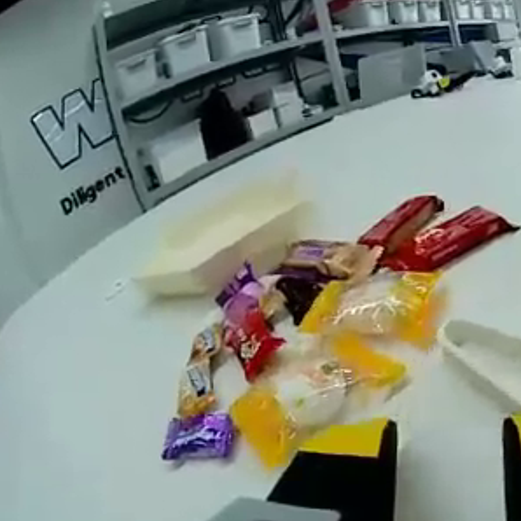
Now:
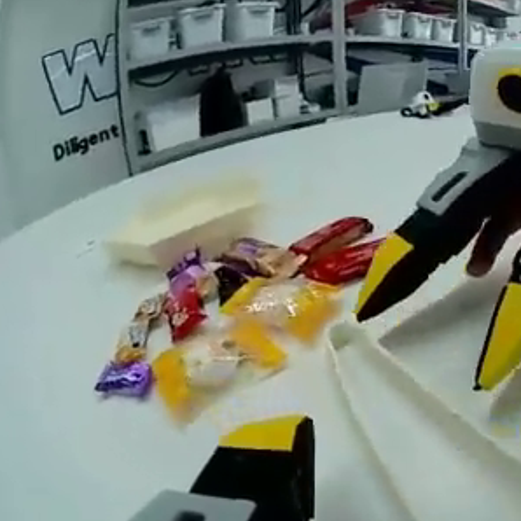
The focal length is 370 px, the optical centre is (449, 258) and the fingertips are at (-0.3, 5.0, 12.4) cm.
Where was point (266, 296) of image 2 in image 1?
[356, 300]
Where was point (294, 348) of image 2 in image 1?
[408, 355]
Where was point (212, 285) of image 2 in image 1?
[277, 302]
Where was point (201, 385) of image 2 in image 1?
[308, 426]
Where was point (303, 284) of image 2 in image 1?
[396, 277]
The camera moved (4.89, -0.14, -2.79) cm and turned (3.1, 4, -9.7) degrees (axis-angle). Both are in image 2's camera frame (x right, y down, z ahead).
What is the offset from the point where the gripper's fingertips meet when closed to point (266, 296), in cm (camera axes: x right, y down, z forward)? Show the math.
In image 1: (356, 300)
Lens distortion: too large to triangulate
Depth ≈ 20.6 cm
Right of the camera ≈ -11.2 cm
Down from the camera ≈ 2.3 cm
From the fingertips = (right, down, depth) - fingertips = (-11.2, 2.3, 20.6) - (-0.3, 5.0, 12.4) = (-10.9, -2.7, 8.2) cm
Between the fingers? no
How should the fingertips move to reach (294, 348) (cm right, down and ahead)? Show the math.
In image 1: (408, 355)
Lens distortion: too large to triangulate
Depth ≈ 19.0 cm
Right of the camera ≈ -8.7 cm
Down from the camera ≈ 5.1 cm
From the fingertips = (right, down, depth) - fingertips = (-8.7, 5.1, 19.0) - (-0.3, 5.0, 12.4) = (-8.4, 0.1, 6.6) cm
Between the fingers? no
